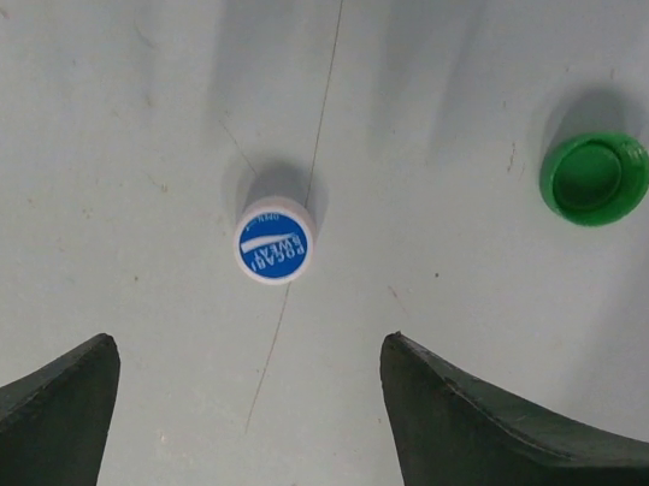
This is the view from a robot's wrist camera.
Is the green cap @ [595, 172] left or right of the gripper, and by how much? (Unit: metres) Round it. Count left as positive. -0.12
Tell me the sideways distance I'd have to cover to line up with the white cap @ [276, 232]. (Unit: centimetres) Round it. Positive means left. -1
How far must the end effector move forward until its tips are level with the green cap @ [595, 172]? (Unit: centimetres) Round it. 6
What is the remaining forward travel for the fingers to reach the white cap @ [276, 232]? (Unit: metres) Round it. 0.05
